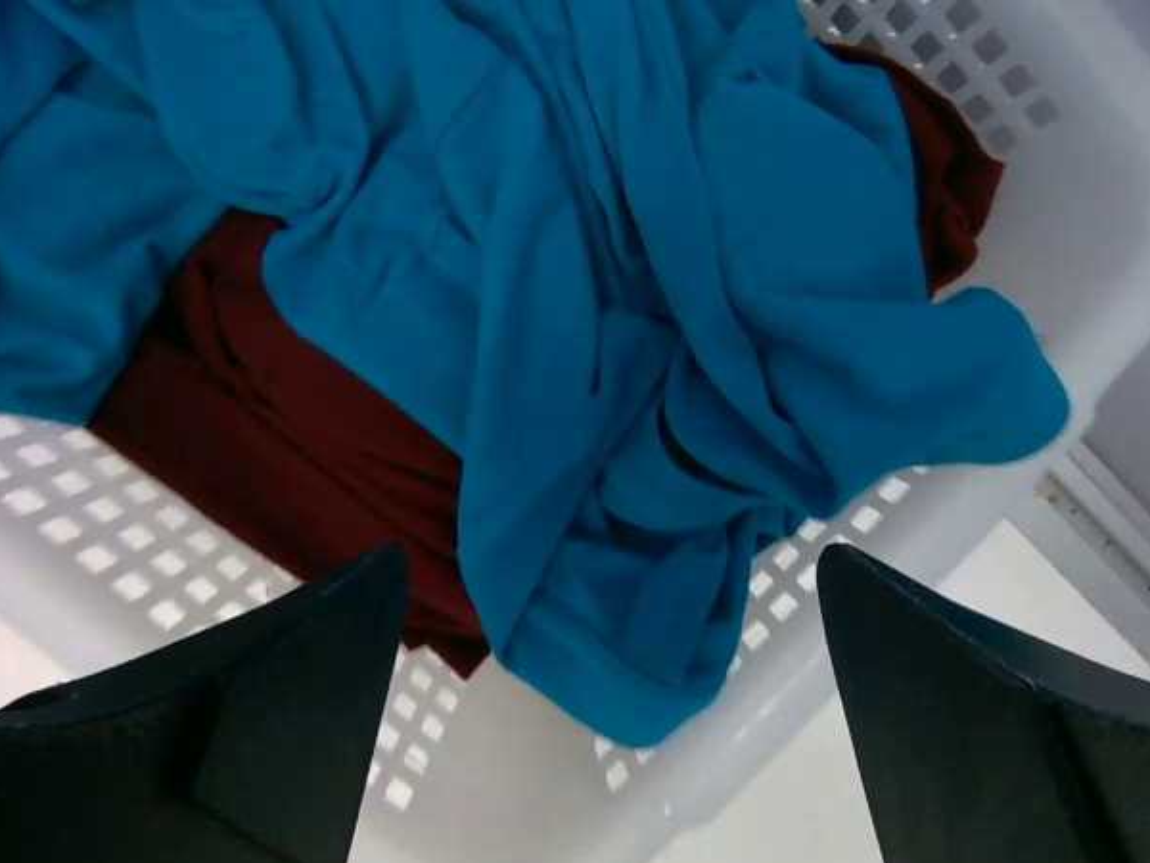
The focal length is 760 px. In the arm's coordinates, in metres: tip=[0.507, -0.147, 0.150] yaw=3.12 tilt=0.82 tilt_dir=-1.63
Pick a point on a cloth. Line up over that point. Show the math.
Cloth: pixel (606, 238)
Spot straight below the gripper: (605, 525)
Offset right in the picture ≈ 0.000 m
Offset up in the picture ≈ 0.079 m
Picture right, in the arm's axes = (cos(yaw), sin(yaw)) = (cos(3.12), sin(3.12)) = (-1.000, 0.022)
Picture up, in the arm's axes = (-sin(yaw), cos(yaw)) = (-0.022, -1.000)
Move = offset right × picture right + offset up × picture up = 0.000 × (-1.000, 0.022) + 0.079 × (-0.022, -1.000) = (-0.002, -0.079) m
Goal = tip + move = (0.507, -0.147) + (-0.002, -0.079) = (0.505, -0.226) m
Length of the move = √((-0.002)² + (-0.079)²) = 0.079 m
Lined up already (within 0.02 m)? 0.079 ≥ 0.02, so no
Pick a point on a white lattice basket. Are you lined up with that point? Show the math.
White lattice basket: pixel (503, 814)
Spot straight below the gripper: (605, 525)
Offset right in the picture ≈ -0.027 m
Offset up in the picture ≈ -0.078 m
Picture right, in the arm's axes = (cos(yaw), sin(yaw)) = (cos(3.12), sin(3.12)) = (-1.000, 0.022)
Picture up, in the arm's axes = (-sin(yaw), cos(yaw)) = (-0.022, -1.000)
Move = offset right × picture right + offset up × picture up = -0.027 × (-1.000, 0.022) + (-0.078) × (-0.022, -1.000) = (0.029, 0.077) m
Goal = tip + move = (0.507, -0.147) + (0.029, 0.077) = (0.536, -0.070) m
Length of the move = √(0.029² + 0.077²) = 0.082 m
Lined up (within 0.02 m)? 0.082 ≥ 0.02, so no
